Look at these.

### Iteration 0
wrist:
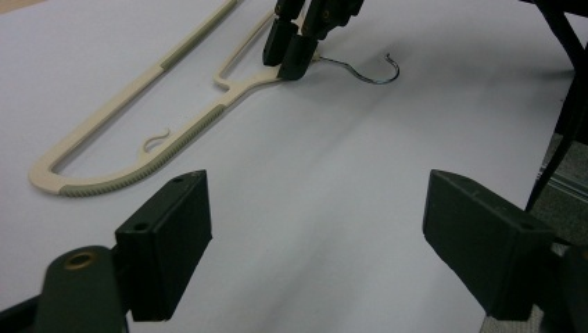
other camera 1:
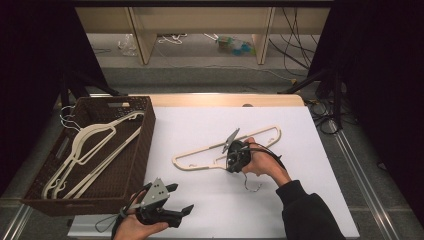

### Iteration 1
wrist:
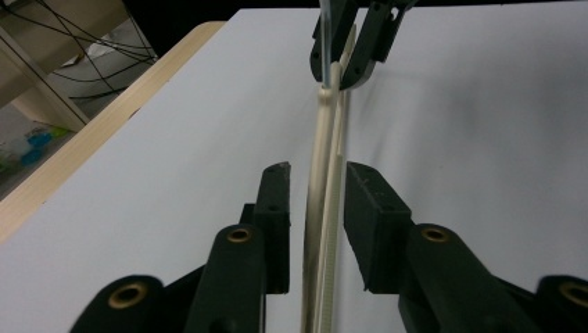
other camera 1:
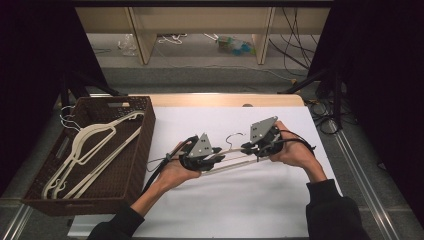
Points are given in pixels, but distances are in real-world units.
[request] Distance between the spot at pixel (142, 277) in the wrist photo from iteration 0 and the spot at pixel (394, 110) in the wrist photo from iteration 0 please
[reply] 23.4 cm
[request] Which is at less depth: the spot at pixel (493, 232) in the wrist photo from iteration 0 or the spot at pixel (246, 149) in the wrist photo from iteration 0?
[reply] the spot at pixel (493, 232) in the wrist photo from iteration 0
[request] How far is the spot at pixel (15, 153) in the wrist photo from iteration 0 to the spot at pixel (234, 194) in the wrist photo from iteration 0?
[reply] 15.0 cm
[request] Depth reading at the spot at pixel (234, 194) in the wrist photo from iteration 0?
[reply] 19.2 cm
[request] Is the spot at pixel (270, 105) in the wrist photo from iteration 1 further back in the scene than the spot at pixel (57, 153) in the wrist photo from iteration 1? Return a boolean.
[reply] false
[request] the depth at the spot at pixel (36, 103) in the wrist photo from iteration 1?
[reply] 150.7 cm
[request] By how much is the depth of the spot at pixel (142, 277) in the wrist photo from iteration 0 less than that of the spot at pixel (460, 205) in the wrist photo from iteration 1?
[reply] 14.3 cm
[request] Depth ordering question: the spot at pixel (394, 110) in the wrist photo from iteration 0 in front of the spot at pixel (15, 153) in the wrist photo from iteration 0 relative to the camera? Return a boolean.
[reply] false
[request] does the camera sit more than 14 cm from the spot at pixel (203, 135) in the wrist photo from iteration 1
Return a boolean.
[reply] true
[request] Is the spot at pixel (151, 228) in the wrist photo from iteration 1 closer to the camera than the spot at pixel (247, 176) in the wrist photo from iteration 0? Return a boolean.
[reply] false
